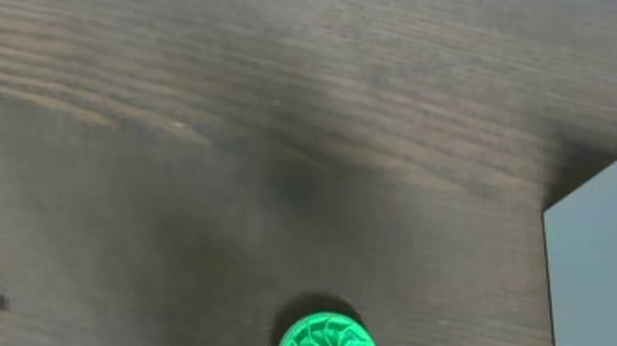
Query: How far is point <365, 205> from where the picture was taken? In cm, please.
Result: 36.0 cm
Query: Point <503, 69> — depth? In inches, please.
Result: 16.6 in
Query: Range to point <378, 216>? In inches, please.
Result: 14.1 in
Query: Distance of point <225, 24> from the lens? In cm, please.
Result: 40.0 cm
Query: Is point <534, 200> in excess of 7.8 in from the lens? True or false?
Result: true
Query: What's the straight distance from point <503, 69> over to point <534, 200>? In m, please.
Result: 0.098 m
